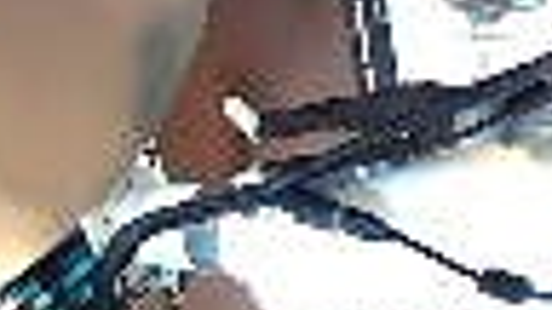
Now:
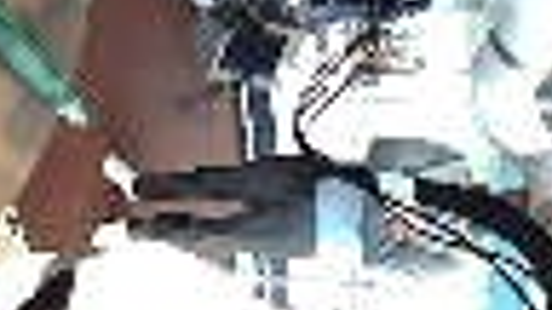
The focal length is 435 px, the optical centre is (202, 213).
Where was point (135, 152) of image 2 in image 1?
[255, 91]
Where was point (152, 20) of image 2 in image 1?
out of view
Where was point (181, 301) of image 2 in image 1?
moved
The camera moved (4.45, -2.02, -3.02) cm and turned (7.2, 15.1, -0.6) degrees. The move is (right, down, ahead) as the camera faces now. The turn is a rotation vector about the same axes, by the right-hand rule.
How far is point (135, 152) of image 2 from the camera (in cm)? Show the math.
In image 1: (255, 91)
Lens distortion: small
Without the rotation = (255, 91) rotated by (-7.2, -15.1, 0.6) degrees = (141, 148)
Shift in x = 141 - 135 = 6 px, too small to triangulate
Depth by eye: about 205.1 cm
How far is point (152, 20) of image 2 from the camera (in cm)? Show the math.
In image 1: out of view, so can't triangulate
Depth by eye: about 216.0 cm
